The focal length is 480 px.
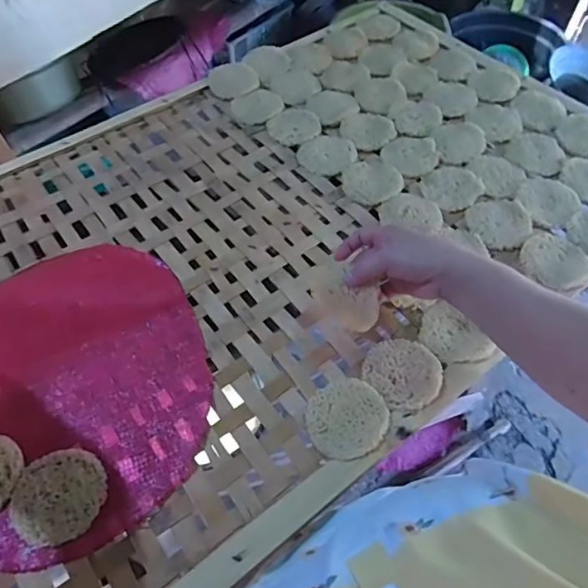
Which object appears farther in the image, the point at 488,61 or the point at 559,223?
the point at 488,61

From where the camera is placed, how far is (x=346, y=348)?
0.511 m

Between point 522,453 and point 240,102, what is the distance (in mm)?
1221

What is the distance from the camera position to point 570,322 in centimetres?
38.0

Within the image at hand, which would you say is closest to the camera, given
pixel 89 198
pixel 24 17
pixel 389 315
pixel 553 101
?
pixel 389 315

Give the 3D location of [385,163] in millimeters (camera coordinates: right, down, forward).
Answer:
(127, -181, 656)

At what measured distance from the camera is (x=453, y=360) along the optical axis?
1.636 ft

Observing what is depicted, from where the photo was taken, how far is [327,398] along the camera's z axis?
1.566 ft

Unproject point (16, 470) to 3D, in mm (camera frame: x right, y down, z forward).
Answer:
(-255, 162, 438)

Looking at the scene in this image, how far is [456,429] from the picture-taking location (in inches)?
53.76

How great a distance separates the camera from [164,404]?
0.478 meters

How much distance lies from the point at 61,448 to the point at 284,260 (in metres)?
0.307

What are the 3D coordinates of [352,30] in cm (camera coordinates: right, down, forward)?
(10.3, -46.5, 83.7)

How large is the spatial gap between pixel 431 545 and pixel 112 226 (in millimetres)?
516

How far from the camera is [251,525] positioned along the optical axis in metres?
0.420

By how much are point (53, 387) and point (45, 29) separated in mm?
1170

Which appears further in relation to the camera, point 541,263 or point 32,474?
point 541,263

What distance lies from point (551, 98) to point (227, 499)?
28.22 inches

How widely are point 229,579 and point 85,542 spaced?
0.421 feet

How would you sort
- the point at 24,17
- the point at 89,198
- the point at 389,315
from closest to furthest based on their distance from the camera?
the point at 389,315
the point at 89,198
the point at 24,17

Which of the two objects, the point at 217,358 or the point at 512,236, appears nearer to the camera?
the point at 217,358

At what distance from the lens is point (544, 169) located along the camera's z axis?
25.38 inches

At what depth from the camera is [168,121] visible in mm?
731
